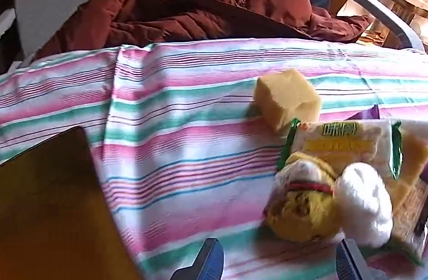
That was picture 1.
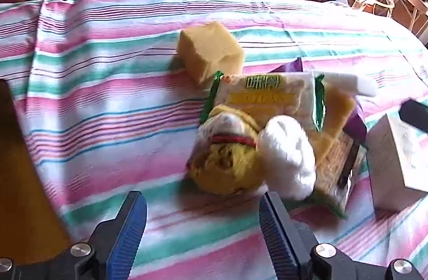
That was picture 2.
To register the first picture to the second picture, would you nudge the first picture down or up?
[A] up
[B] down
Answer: [A]
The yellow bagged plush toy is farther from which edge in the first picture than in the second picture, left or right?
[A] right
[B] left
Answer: [B]
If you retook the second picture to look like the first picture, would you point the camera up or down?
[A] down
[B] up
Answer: [B]
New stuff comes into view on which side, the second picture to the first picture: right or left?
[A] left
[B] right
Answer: [A]
